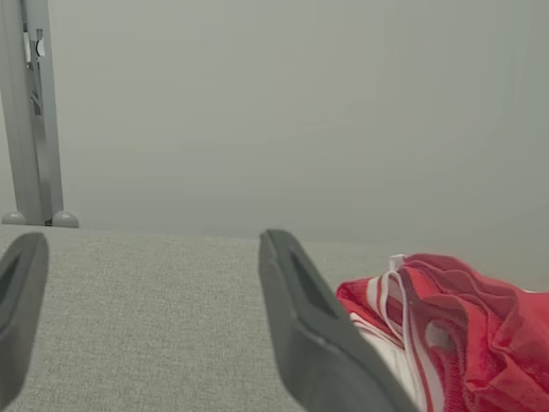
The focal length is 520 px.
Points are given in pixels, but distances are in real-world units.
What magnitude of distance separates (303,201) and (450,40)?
9.79 inches

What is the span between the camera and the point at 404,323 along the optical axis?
0.304 meters

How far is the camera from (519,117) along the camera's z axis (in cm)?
66.2

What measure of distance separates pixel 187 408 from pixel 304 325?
19.7cm

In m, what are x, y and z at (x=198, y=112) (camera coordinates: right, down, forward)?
(-0.093, -0.116, 0.634)

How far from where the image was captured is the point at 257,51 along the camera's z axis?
606mm

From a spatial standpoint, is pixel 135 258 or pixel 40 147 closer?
pixel 135 258

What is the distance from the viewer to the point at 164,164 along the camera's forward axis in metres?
0.663

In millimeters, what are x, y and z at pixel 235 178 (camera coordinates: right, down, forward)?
(-51, -35, 677)

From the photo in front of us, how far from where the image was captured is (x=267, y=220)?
0.706 metres

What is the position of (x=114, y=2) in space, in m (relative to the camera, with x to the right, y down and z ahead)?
(-0.183, -0.238, 0.566)

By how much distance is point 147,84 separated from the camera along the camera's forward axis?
61.3 centimetres

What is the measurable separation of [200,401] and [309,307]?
19.8cm

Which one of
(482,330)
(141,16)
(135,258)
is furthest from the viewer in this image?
(141,16)

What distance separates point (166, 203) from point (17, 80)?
0.252 m

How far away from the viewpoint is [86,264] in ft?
1.216

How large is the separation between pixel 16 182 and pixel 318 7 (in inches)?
17.47

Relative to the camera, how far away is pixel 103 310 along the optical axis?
12.59 inches

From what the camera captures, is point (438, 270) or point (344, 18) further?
point (344, 18)

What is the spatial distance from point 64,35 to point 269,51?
0.247 metres

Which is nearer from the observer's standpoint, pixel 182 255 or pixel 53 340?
pixel 53 340

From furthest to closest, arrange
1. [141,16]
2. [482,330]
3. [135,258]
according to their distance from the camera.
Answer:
[141,16], [135,258], [482,330]

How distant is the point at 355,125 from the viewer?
0.655 metres
